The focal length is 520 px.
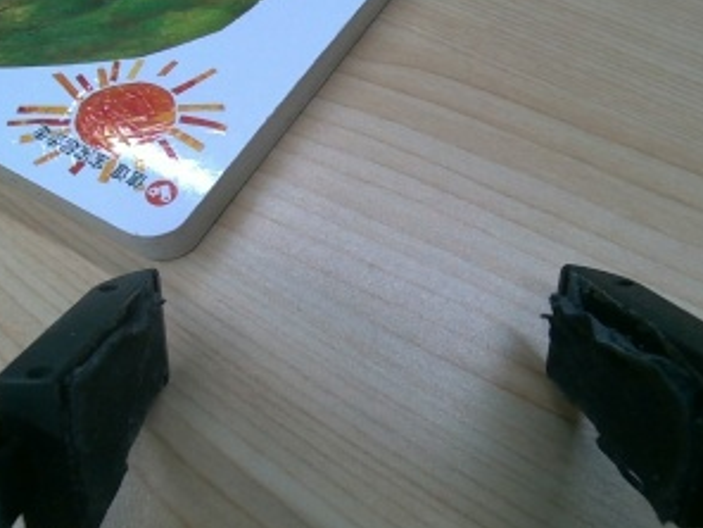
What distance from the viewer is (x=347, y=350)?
103 mm

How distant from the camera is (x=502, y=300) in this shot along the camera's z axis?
11.0 cm

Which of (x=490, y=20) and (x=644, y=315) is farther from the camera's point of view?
(x=490, y=20)

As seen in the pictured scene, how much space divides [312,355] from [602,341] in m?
0.051

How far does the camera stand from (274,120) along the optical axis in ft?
0.421

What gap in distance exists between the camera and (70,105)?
0.124 meters

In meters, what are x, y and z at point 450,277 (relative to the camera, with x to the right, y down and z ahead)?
(0.021, 0.003, 0.112)

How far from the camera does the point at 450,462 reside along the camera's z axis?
94 millimetres

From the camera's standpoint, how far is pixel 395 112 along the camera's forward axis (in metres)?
0.137

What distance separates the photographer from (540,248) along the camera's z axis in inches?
4.61

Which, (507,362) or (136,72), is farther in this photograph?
(136,72)

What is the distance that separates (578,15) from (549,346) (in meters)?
0.114

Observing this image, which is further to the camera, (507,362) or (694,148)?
(694,148)

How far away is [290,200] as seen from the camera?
120 mm

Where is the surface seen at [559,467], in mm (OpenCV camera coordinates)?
(37, 37, 96)

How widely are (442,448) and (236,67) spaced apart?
0.341 feet

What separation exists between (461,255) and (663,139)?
66 mm

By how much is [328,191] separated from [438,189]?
1.02 inches

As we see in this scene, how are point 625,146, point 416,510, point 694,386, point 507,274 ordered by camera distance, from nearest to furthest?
1. point 694,386
2. point 416,510
3. point 507,274
4. point 625,146

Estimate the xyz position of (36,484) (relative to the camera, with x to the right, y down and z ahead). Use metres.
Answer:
(-0.036, 0.025, 0.057)

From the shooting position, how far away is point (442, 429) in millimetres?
96

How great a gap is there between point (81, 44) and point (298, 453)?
0.122m

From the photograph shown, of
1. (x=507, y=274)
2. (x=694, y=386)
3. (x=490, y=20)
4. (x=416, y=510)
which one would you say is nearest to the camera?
(x=694, y=386)
